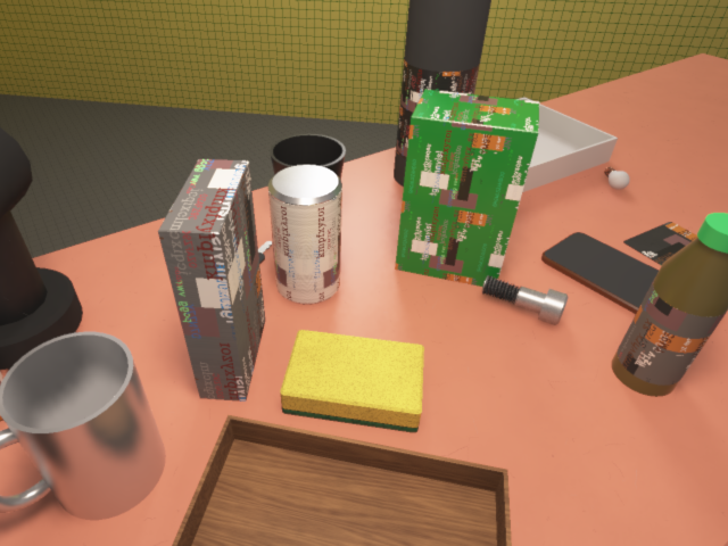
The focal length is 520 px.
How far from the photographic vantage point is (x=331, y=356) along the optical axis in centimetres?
42.7

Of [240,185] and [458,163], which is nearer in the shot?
[240,185]

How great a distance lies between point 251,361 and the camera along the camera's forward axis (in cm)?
43.5

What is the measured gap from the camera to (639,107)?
0.929 metres

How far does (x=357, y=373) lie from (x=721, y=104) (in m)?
0.898

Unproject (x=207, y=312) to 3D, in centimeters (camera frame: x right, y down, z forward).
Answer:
(-10.9, 2.7, 35.5)

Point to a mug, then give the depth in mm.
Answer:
[82,453], 293 mm

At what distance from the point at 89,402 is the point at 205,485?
0.111 m

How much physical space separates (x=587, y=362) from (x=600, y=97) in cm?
66.2

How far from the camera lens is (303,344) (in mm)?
436

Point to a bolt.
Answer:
[529, 298]

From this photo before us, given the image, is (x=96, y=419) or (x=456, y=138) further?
(x=456, y=138)

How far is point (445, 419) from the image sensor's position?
0.419 m

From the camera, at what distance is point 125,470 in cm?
32.4

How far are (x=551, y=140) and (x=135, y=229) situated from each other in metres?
0.609

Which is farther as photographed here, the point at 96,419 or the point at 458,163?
the point at 458,163

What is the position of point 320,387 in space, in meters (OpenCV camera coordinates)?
(-0.034, 0.089, 0.402)

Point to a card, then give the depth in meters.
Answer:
(661, 241), 0.621 meters

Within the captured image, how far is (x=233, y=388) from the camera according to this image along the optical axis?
40.9 cm

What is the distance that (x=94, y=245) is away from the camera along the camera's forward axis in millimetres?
570
